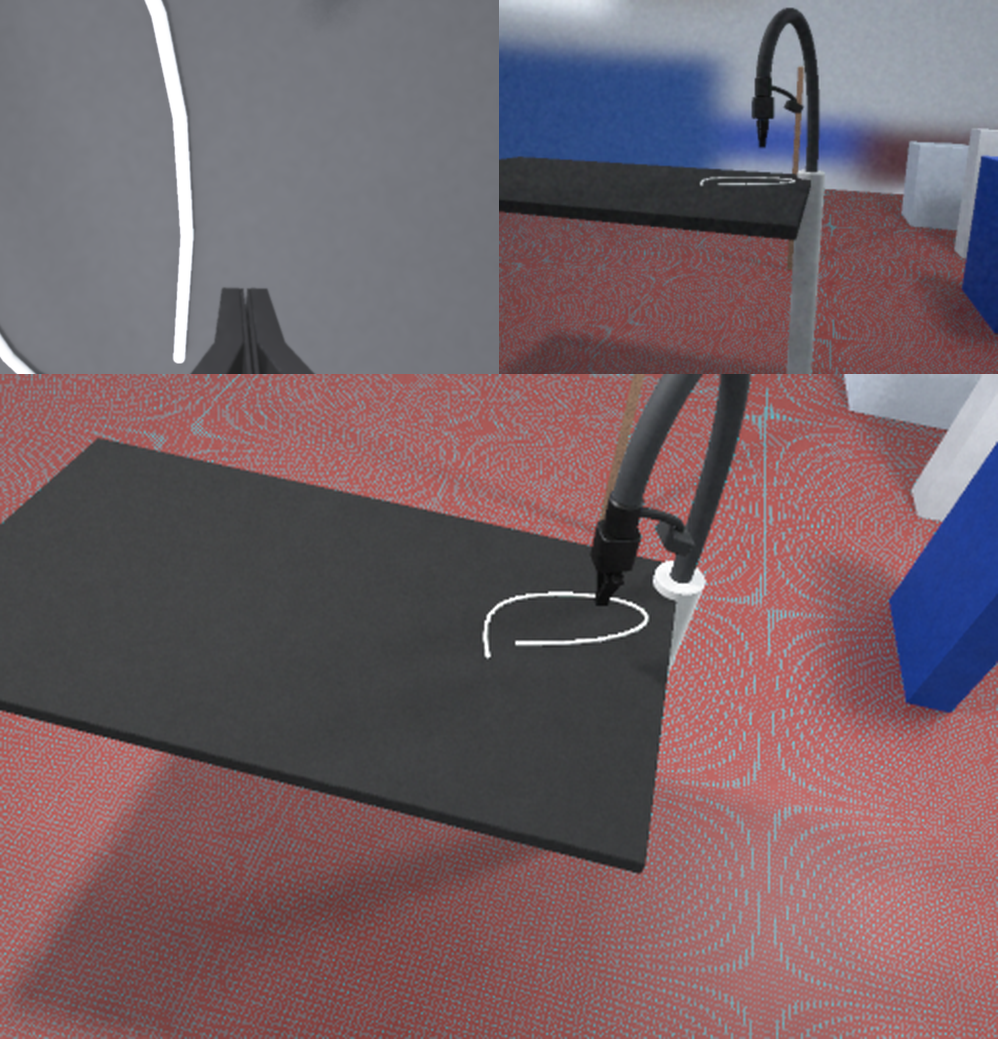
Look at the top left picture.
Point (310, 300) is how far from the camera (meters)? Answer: 0.262 m.
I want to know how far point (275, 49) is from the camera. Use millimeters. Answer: Estimated at 207 mm.
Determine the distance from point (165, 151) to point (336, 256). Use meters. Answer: The distance is about 0.105 m.
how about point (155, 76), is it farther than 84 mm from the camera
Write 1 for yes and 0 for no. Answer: 1
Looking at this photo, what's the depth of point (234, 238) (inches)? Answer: Depth: 9.6 in.
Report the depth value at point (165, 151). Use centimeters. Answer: About 22.2 cm.
